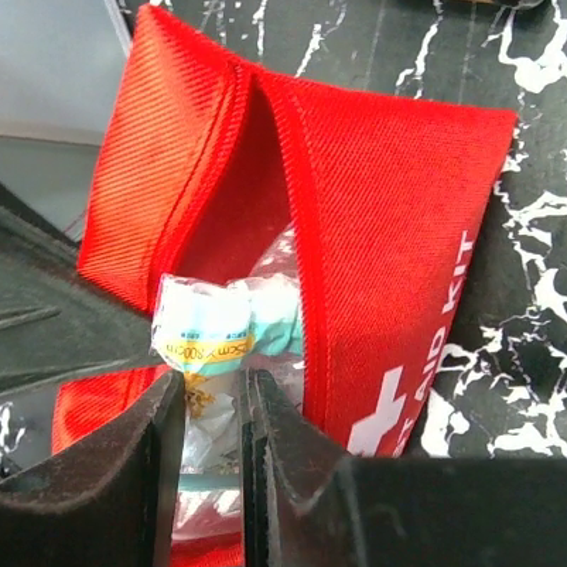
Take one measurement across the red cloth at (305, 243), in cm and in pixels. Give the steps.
True size ~ 10.9 cm
Edge pixels: (93, 181), (459, 289)
Apparent size = sqrt((459 - 93)**2 + (289 - 181)**2) = 382 px
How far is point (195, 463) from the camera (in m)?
0.150
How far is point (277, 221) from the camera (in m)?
0.156
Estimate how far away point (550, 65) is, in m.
0.180
